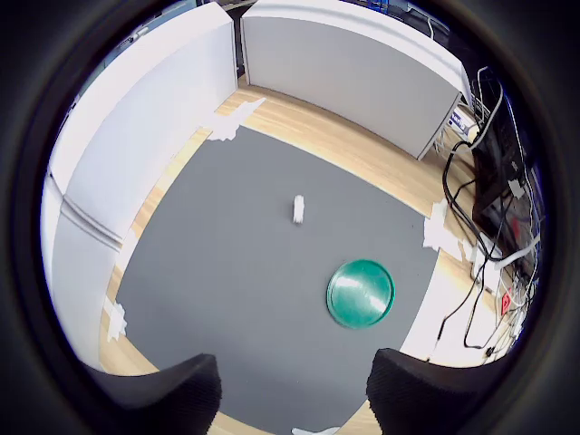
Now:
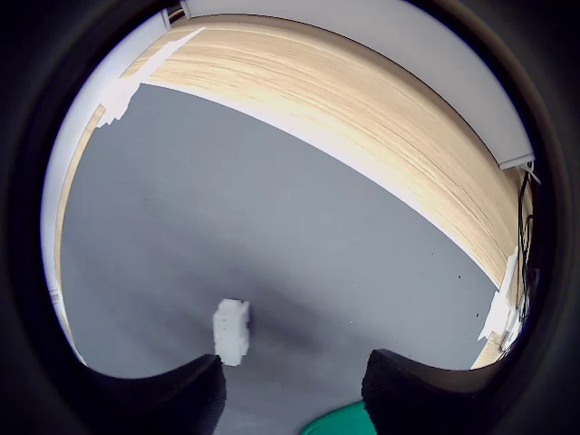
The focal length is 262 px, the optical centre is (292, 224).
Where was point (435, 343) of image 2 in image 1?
[385, 232]
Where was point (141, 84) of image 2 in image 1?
[240, 125]
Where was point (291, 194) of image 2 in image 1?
[315, 172]
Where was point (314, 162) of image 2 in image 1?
[322, 163]
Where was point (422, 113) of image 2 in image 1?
[365, 144]
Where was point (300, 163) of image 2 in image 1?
[318, 163]
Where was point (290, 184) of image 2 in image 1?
[315, 169]
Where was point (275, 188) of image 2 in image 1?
[310, 170]
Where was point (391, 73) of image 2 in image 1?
[352, 129]
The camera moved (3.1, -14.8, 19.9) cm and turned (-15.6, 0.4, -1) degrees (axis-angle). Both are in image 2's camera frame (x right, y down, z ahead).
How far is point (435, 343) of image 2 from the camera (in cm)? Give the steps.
In image 1: (385, 232)
Lens distortion: too large to triangulate
Estimated depth ≈ 11.1 cm
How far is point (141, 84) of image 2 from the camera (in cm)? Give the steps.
In image 1: (240, 125)
Lens distortion: too large to triangulate
Estimated depth ≈ 11.8 cm
